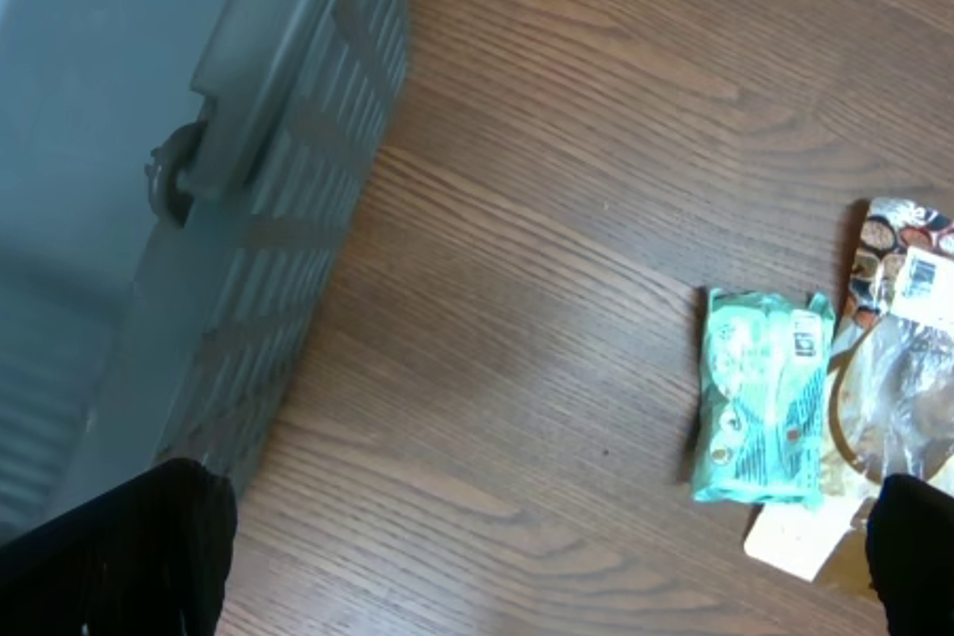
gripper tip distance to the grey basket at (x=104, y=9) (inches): 16.3
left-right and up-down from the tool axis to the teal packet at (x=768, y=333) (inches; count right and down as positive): (5.0, 5.4)
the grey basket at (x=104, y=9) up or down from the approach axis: up
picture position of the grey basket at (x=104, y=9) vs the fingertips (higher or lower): higher
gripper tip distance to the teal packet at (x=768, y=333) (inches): 12.6
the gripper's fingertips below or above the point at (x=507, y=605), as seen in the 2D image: above
